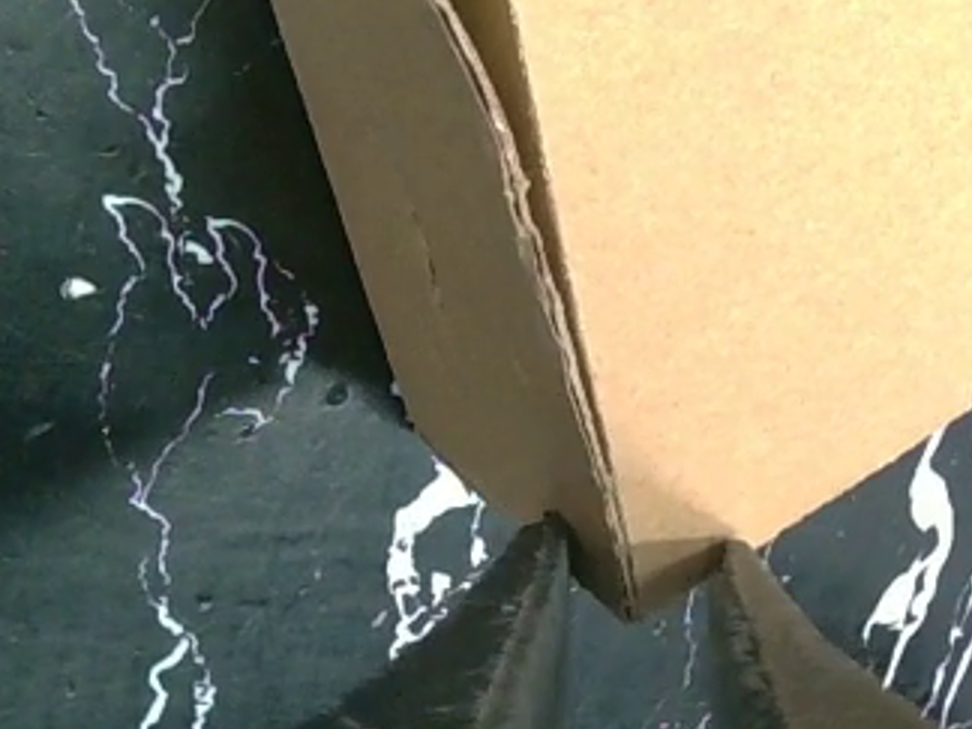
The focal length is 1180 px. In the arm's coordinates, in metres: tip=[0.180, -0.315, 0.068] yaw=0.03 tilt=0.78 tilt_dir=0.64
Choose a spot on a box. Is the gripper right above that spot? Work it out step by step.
Box: at (778, 55)
Going straight down, the gripper lands at: (434, 421)
Error right in the picture ~ 0.010 m
Error up in the picture ~ 0.064 m
Picture right, in the arm's axes = (cos(yaw), sin(yaw)) = (cos(0.03), sin(0.03)) = (1.000, 0.030)
Picture up, in the arm's axes = (-sin(yaw), cos(yaw)) = (-0.030, 1.000)
Move = error right * picture right + error up * picture up = 0.010 * (1.000, 0.030) + 0.064 * (-0.030, 1.000) = (0.008, 0.064) m
Goal = tip + move = (0.180, -0.315) + (0.008, 0.064) = (0.188, -0.251) m
Length of the move = sqrt(0.008**2 + 0.064**2) = 0.064 m
Lined up (within 0.02 m)? 0.064 >= 0.02, so no
